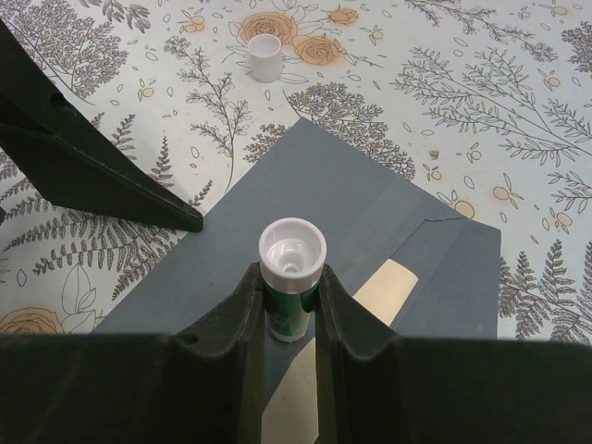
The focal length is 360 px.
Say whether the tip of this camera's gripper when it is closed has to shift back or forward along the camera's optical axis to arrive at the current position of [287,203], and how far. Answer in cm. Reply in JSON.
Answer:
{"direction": "forward", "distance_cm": 4.6}

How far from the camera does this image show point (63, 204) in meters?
0.175

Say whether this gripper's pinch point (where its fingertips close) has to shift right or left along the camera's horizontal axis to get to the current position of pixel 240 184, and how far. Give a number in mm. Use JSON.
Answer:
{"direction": "left", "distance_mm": 30}

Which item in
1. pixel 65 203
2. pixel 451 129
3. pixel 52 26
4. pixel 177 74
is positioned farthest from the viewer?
pixel 52 26

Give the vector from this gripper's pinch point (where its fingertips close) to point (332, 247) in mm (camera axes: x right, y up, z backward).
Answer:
(20, 8, -36)

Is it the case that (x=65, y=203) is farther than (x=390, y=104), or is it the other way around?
(x=390, y=104)

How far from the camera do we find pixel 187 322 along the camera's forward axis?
0.557ft

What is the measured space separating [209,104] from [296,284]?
0.530 ft

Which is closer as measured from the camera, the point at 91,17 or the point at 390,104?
the point at 390,104

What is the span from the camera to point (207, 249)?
18.5 cm

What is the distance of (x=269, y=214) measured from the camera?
193 mm

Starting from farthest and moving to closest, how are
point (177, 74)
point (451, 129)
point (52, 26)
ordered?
point (52, 26)
point (177, 74)
point (451, 129)

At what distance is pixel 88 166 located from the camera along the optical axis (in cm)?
14.2

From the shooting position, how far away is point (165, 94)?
229mm

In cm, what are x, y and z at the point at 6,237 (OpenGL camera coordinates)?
(-15.3, -0.6, -19.0)

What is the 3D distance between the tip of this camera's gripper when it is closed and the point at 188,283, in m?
0.060

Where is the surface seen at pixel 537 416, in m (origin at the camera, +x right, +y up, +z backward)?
(0.020, -0.016, -0.030)

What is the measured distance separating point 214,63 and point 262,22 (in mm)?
50

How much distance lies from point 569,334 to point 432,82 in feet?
0.527

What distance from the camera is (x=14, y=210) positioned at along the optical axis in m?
0.196

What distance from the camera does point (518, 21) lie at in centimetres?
25.4

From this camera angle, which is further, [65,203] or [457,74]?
[457,74]

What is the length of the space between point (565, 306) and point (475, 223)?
5.6 centimetres

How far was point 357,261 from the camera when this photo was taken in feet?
0.595

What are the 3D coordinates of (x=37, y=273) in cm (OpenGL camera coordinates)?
(-13.1, -2.4, -18.1)

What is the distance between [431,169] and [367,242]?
0.059 m

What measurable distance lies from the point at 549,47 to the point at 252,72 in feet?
0.660
